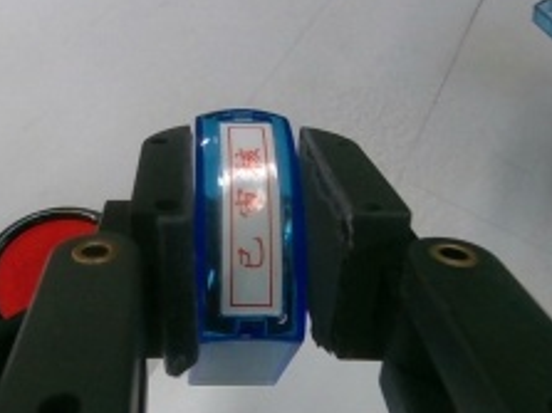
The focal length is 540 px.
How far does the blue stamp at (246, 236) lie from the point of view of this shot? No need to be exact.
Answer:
Around 10 cm.
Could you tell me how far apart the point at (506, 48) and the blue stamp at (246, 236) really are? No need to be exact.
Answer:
Around 35 cm.
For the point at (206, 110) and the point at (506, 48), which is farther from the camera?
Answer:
The point at (506, 48).
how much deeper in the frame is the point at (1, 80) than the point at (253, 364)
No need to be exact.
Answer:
Around 17 cm.
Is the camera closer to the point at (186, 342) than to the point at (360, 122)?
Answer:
Yes.
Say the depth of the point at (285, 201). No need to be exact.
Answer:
Around 10 cm.
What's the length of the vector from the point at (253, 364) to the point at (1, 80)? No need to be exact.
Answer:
Around 24 cm.
